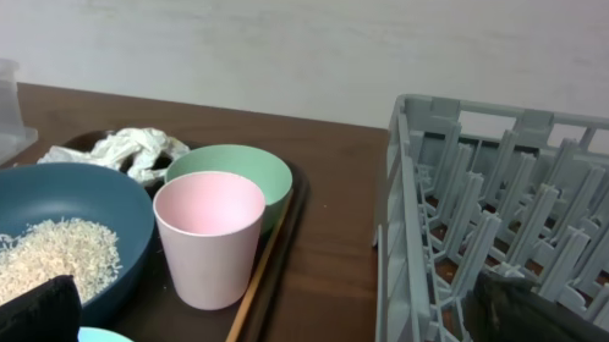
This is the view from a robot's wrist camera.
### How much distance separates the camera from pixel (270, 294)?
31.6 centimetres.

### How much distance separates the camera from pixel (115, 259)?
31.9 centimetres.

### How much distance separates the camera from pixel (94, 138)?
48.1 centimetres.

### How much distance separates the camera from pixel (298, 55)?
58.1 centimetres.

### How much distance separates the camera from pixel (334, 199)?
44.3 centimetres.

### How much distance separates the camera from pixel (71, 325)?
9.4 centimetres.

